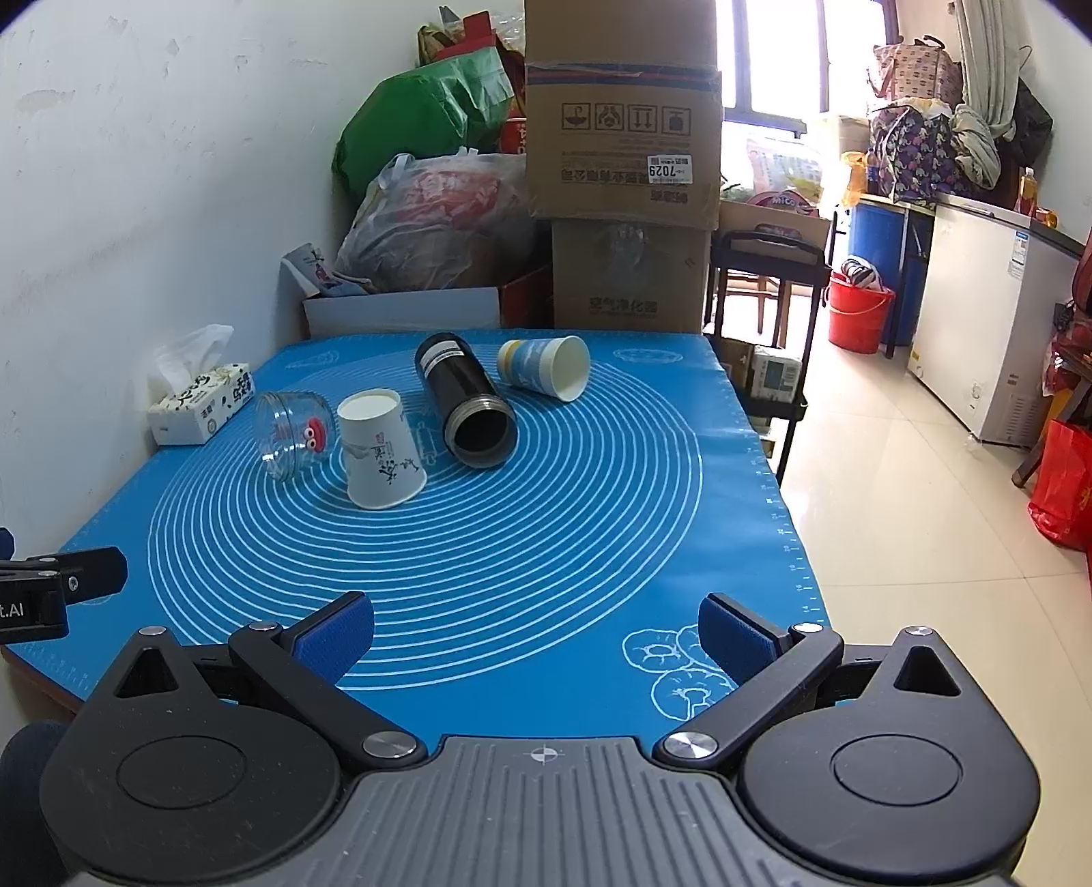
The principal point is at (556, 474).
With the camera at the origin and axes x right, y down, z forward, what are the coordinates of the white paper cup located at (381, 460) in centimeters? (-12.6, -1.5, 37.7)
